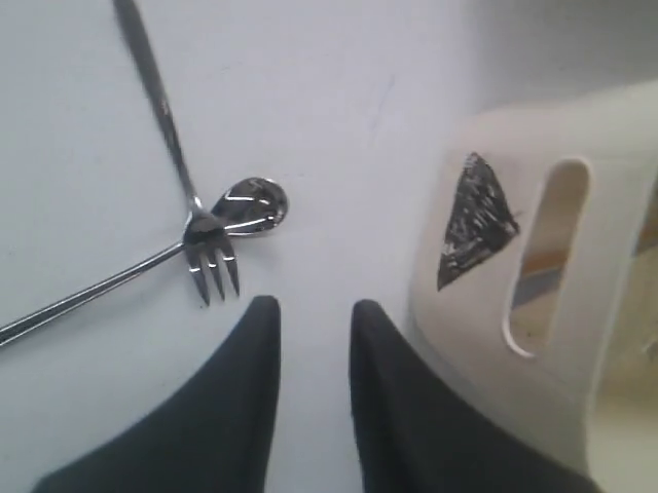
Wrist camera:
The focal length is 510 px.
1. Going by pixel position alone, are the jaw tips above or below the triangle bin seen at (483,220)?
below
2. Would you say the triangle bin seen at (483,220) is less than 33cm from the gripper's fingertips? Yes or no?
yes
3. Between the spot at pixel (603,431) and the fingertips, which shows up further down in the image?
the spot at pixel (603,431)
